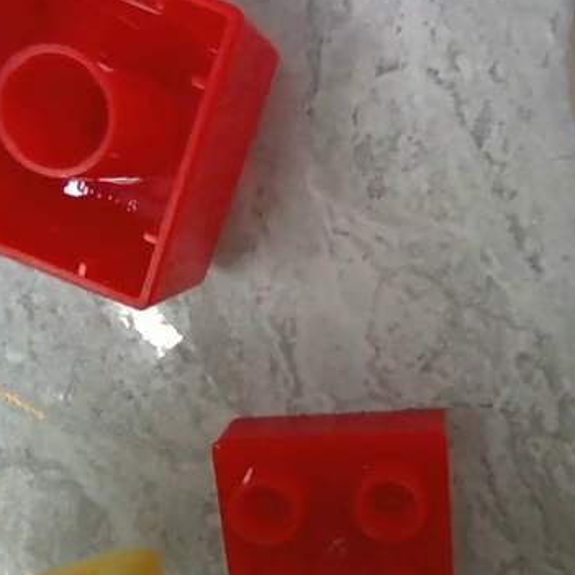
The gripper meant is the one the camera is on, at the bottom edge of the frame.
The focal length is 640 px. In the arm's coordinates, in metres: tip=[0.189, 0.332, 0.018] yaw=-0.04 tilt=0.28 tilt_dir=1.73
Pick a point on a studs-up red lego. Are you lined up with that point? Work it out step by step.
Studs-up red lego: at (335, 528)
Going straight down, the gripper lands at: (384, 573)
Offset right in the picture ~ -0.006 m
Offset up in the picture ~ 0.010 m
Picture right, in the arm's axes = (cos(yaw), sin(yaw)) = (cos(-0.04), sin(-0.04)) = (0.999, -0.040)
Picture up, in the arm's axes = (-sin(yaw), cos(yaw)) = (0.040, 0.999)
Move = offset right * picture right + offset up * picture up = -0.006 * (0.999, -0.040) + 0.010 * (0.040, 0.999) = (-0.006, 0.010) m
Target = tip + move = (0.189, 0.332) + (-0.006, 0.010) = (0.183, 0.342) m
Distance to move = sqrt((-0.006)**2 + 0.010**2) = 0.012 m
Lined up (within 0.02 m)? 0.012 < 0.02, so yes
